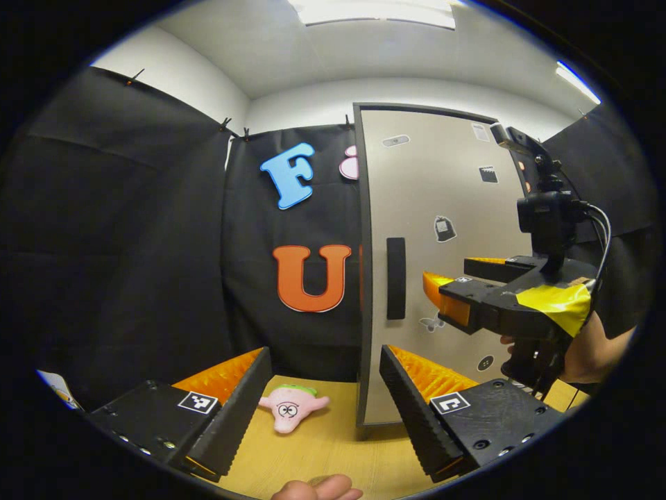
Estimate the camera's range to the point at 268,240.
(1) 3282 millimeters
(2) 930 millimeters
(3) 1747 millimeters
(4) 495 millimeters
2
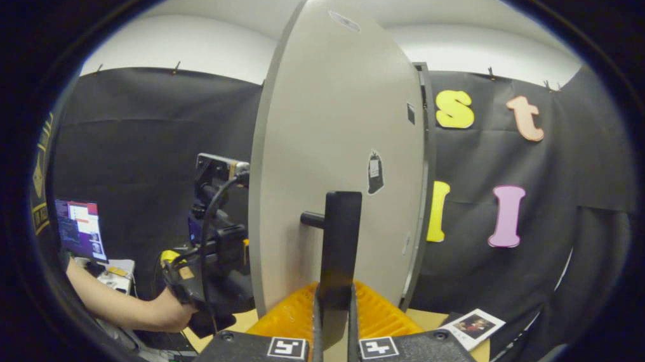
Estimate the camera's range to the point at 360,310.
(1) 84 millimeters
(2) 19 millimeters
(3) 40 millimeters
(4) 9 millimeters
1
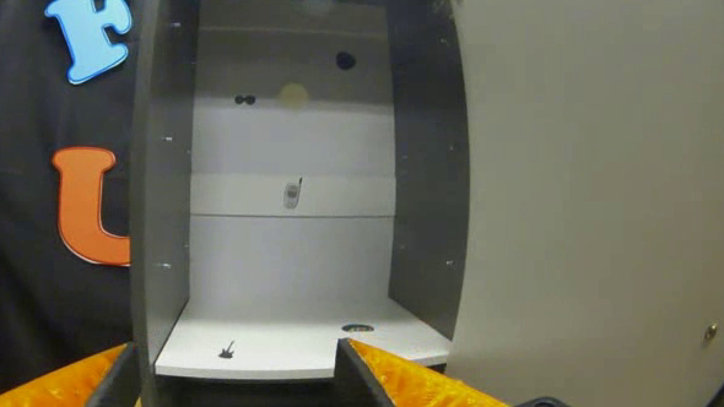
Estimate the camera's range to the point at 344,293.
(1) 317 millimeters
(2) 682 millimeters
2
